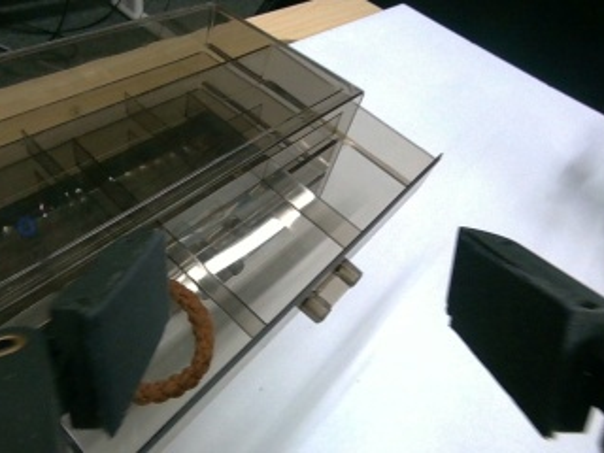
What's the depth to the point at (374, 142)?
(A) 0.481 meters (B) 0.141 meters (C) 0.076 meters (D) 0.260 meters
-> D
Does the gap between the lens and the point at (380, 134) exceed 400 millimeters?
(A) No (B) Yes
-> A
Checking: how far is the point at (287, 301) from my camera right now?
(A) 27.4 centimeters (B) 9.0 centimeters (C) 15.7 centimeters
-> A
